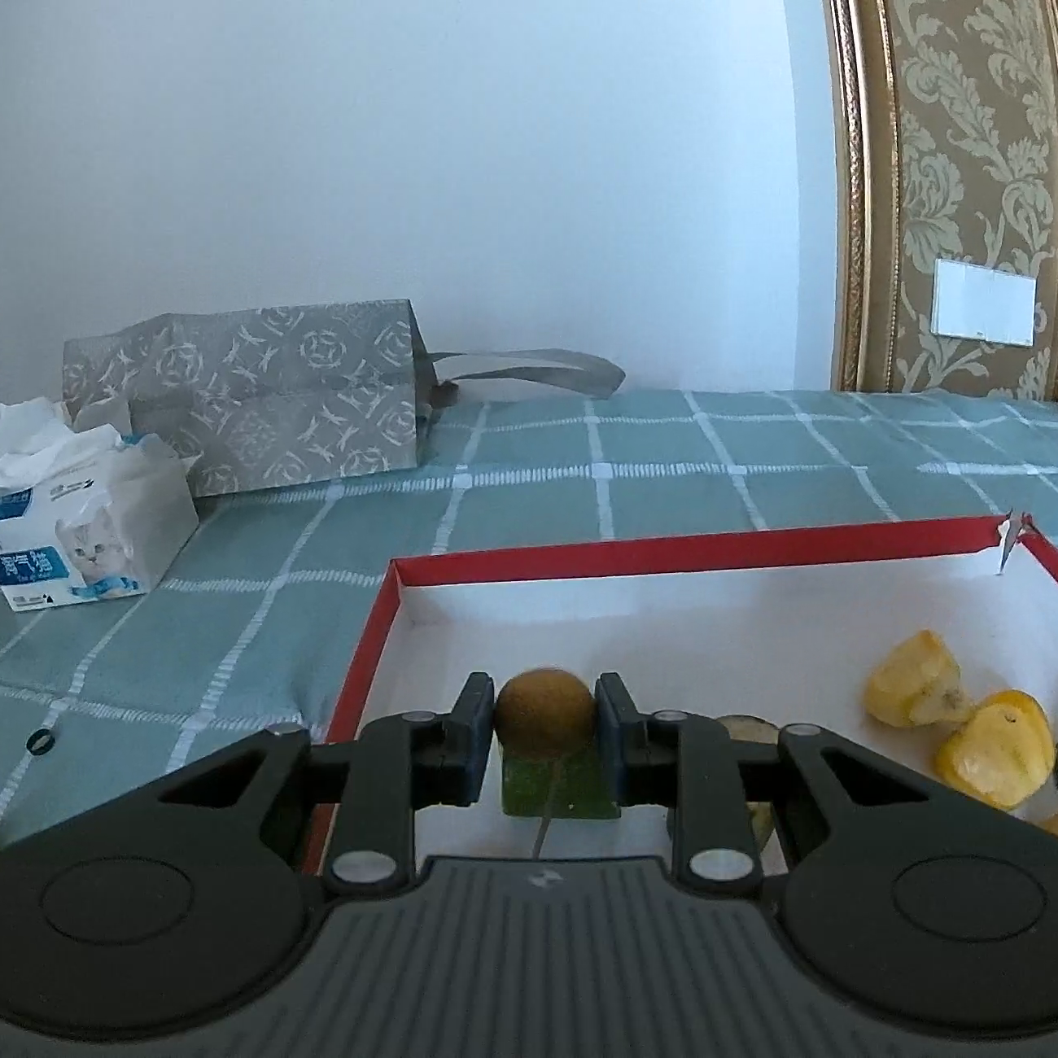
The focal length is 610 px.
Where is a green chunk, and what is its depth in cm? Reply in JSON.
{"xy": [525, 780], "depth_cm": 17.3}
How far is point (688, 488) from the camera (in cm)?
37.8
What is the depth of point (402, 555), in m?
0.331
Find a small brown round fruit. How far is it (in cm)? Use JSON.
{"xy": [543, 706], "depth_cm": 13.3}
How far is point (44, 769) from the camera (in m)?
0.191
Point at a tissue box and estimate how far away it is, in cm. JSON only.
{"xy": [100, 531], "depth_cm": 27.9}
